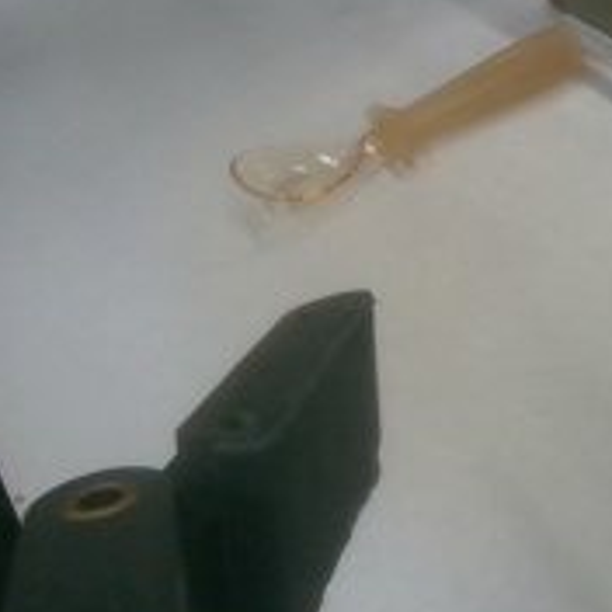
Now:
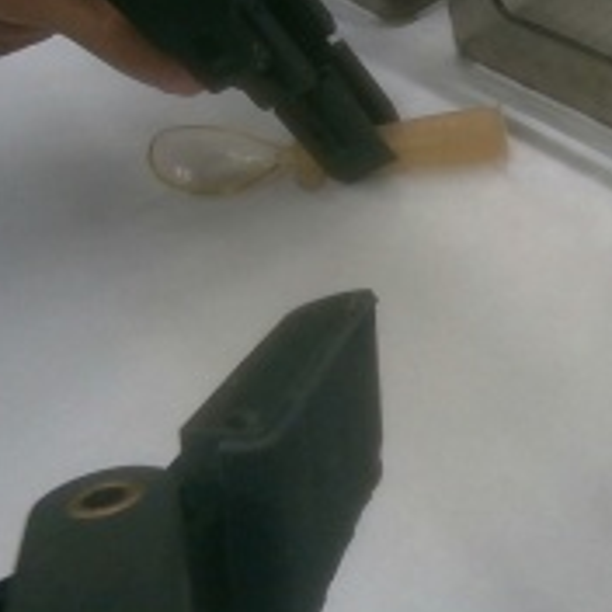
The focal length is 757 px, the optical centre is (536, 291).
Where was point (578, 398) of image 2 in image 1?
out of view
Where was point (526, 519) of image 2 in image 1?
[609, 511]
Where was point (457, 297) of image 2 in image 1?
[541, 269]
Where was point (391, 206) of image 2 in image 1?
[474, 167]
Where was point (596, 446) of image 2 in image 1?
out of view
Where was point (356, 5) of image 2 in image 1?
out of view
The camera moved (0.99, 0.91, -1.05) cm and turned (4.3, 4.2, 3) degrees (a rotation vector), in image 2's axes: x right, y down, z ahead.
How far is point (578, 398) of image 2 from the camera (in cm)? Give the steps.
Match in image 1: out of view, so can't triangulate
Depth ≈ 21.2 cm
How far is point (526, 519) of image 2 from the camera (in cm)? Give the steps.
Match in image 1: (609, 511)
Lens distortion: small
Corrected for the turn = (609, 511) rotated by (-4.3, -4.2, -3) degrees = (568, 570)
Shift in y = 570 - 519 = 51 px
Pixels from centre = 570 - 291 = 279 px
Depth = (focal length · move down - pixels from centre · move ahead) / shift = (757 · 0.91 - 279 · (-1.05)) / 51 = (688.87 - (-292.95)) / 51 = 981.82 / 51 = 19.3 cm
